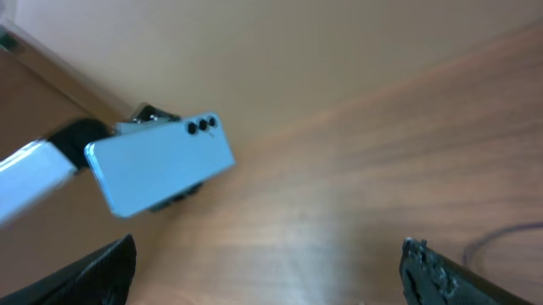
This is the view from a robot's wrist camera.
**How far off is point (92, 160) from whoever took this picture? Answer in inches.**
That's 9.0 in.

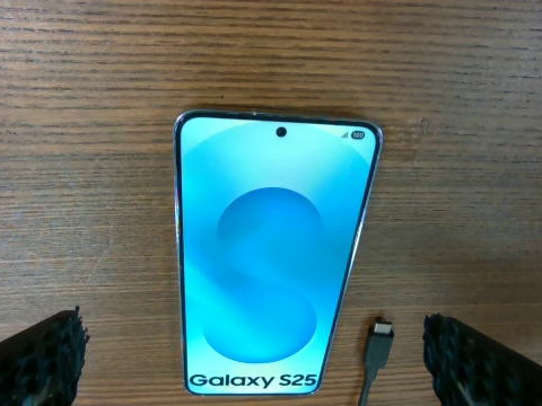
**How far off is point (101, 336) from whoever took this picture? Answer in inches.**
That's 6.6 in.

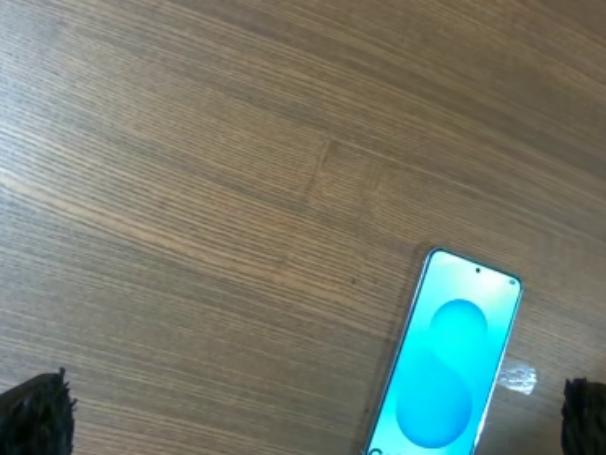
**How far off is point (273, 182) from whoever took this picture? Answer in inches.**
That's 12.6 in.

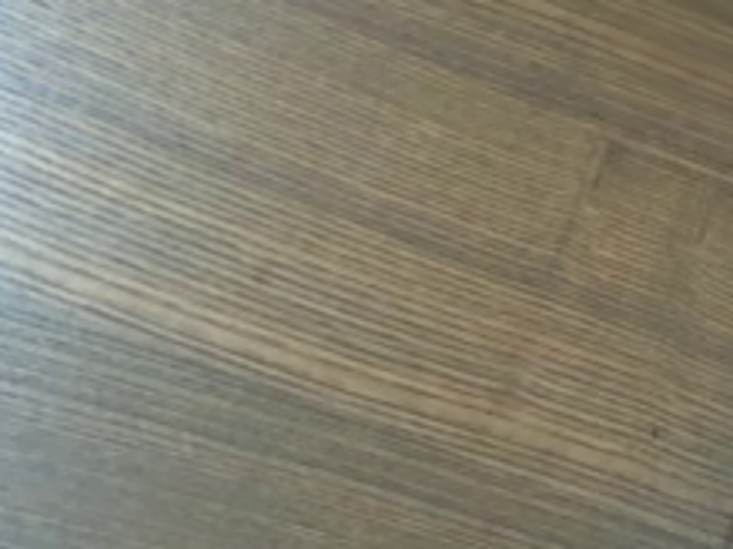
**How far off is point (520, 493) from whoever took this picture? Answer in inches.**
That's 12.3 in.

